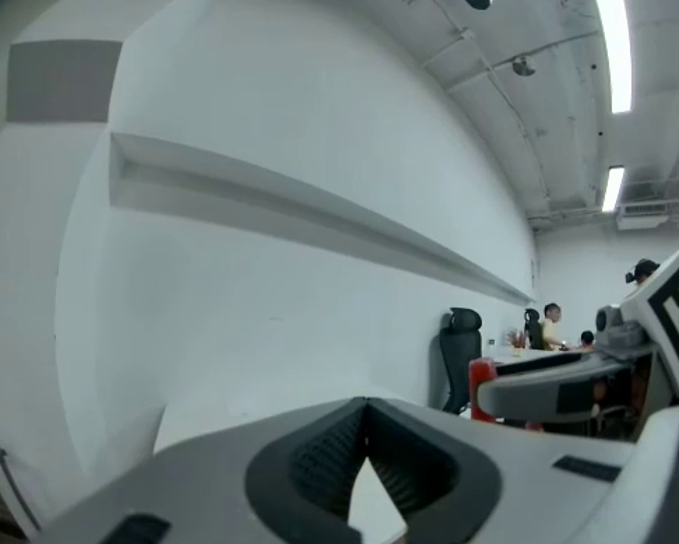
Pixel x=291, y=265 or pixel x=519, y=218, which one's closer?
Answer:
pixel x=291, y=265
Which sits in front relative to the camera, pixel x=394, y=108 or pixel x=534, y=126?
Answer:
pixel x=394, y=108
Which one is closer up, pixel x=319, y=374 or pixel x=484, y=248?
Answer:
pixel x=319, y=374
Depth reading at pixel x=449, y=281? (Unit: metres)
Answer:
approx. 1.33 m
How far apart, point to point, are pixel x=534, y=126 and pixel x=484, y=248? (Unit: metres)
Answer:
approx. 1.85 m
